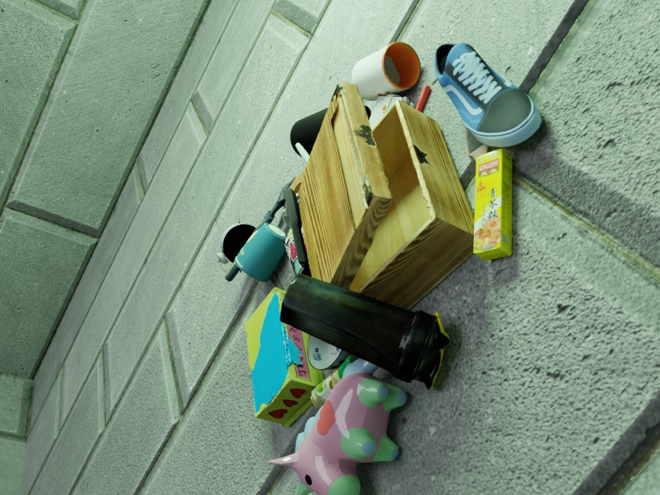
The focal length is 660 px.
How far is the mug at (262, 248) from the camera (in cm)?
139.3
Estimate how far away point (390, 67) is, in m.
1.143
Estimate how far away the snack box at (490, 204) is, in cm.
86.2
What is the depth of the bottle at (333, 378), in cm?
102.4
